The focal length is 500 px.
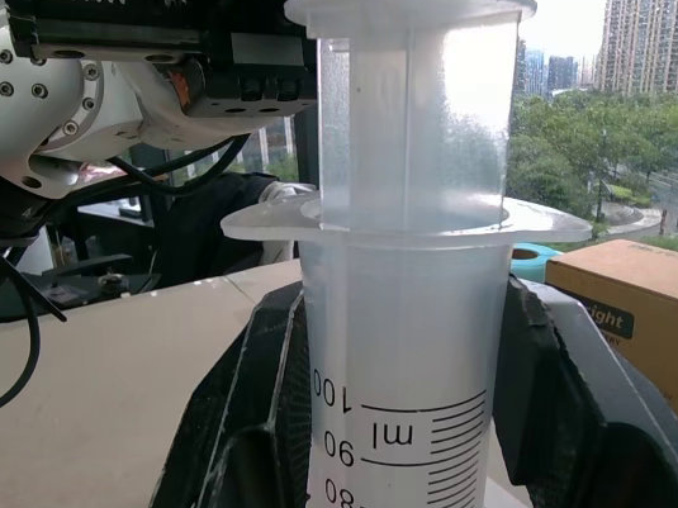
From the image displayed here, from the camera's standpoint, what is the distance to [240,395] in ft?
0.209

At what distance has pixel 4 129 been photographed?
0.603 ft

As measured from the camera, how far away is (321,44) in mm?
74

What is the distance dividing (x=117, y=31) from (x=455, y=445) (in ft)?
0.351

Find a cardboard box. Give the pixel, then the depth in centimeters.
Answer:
(646,317), 31.6 centimeters

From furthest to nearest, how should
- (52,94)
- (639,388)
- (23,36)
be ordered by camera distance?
1. (52,94)
2. (23,36)
3. (639,388)

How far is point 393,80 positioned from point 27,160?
17.8cm

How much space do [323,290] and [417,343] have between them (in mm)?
17

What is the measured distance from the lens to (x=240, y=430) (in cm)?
5.9

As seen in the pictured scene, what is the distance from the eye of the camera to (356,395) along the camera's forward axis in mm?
79

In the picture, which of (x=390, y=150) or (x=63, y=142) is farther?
(x=63, y=142)

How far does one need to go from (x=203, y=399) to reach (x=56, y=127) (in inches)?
6.65

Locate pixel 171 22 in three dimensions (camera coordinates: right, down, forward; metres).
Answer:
(-0.037, -0.052, 0.112)

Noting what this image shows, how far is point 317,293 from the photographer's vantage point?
0.081m

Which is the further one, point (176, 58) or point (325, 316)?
point (176, 58)

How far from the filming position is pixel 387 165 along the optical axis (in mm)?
72

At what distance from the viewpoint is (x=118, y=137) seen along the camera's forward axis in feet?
0.683

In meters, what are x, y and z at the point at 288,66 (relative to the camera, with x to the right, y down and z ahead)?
(-0.013, -0.047, 0.126)
